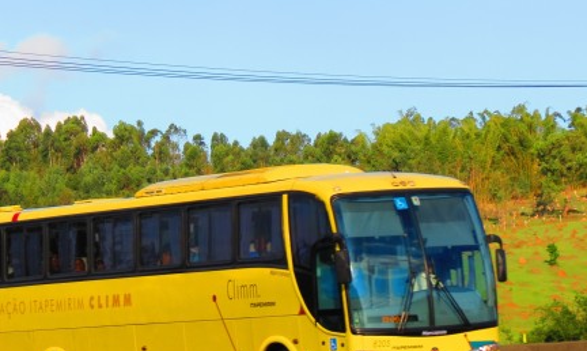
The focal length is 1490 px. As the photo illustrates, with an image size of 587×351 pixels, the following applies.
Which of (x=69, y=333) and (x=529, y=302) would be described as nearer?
(x=69, y=333)

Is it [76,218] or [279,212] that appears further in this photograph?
[76,218]

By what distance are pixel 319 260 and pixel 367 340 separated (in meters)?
1.46

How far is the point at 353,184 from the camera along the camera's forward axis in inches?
862

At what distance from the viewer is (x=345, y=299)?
68.7 ft

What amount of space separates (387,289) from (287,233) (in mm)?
1931

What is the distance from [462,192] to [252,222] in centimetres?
325

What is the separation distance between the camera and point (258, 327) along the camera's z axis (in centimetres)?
2258

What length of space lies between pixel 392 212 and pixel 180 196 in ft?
14.4

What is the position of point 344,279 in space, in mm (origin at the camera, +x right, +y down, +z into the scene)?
(704, 1436, 20544)

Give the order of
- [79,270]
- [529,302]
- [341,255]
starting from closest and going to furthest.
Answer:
[341,255]
[79,270]
[529,302]

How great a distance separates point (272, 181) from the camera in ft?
75.8

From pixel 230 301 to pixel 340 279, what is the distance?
3.12 meters

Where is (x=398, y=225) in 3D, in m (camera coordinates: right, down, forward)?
(1.53, 0.72, 21.64)

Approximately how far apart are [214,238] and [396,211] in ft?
11.0

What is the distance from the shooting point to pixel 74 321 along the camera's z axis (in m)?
26.3

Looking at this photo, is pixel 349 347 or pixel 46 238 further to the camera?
pixel 46 238

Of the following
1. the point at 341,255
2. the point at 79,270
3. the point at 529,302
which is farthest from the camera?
the point at 529,302

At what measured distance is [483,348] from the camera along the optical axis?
21467 millimetres

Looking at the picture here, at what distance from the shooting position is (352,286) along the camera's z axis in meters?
21.0

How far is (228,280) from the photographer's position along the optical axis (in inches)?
915

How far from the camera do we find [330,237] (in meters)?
21.2

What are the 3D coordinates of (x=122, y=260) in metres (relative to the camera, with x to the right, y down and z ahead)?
(-2.92, 1.45, 25.41)
